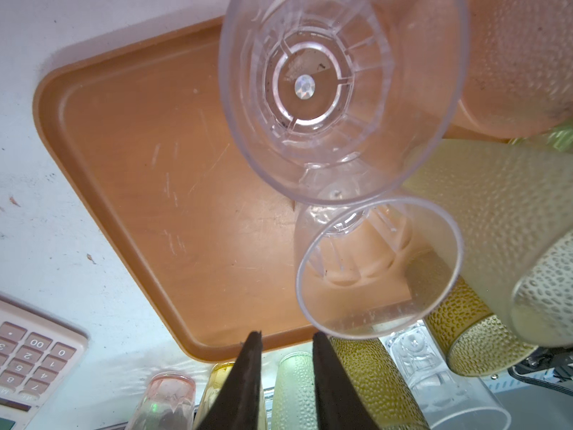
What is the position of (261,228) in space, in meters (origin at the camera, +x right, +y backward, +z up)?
(-0.021, -0.205, -0.010)

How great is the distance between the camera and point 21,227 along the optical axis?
0.190 m

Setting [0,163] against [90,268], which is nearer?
[0,163]

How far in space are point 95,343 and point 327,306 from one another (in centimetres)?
26.4

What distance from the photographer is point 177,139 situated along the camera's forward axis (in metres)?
0.167

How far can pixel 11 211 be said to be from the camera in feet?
0.601

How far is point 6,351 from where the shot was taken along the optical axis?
22.3 centimetres

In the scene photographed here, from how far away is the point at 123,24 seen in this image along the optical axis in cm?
14.0

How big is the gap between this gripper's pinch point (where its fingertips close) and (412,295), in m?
0.088

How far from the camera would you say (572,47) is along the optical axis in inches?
4.02

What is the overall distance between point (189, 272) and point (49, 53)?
16.7 cm

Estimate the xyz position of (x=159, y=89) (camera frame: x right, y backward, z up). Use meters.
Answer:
(-0.081, -0.153, 0.076)

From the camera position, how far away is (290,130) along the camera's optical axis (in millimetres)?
171

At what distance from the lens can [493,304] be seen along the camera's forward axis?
0.356ft

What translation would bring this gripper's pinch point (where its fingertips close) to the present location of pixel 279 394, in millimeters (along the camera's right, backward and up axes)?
(-6, -163, -128)

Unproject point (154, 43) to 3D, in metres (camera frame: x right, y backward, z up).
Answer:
(-0.075, -0.135, 0.091)

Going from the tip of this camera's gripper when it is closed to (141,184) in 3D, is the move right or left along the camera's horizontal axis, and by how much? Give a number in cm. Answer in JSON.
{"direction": "left", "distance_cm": 10.7}

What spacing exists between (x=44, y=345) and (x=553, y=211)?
0.373 meters

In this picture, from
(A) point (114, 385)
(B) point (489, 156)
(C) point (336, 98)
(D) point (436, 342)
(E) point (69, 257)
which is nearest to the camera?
(B) point (489, 156)

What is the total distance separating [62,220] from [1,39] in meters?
0.113

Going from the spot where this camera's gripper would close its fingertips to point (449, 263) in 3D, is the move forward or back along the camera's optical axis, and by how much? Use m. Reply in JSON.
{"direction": "forward", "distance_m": 0.028}

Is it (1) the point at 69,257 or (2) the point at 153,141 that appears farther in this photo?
(1) the point at 69,257

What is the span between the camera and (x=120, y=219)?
0.622 ft

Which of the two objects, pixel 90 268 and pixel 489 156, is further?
pixel 90 268

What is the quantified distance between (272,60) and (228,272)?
164mm

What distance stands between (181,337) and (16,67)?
0.765ft

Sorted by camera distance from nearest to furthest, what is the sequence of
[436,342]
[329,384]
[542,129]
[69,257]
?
[329,384] → [542,129] → [436,342] → [69,257]
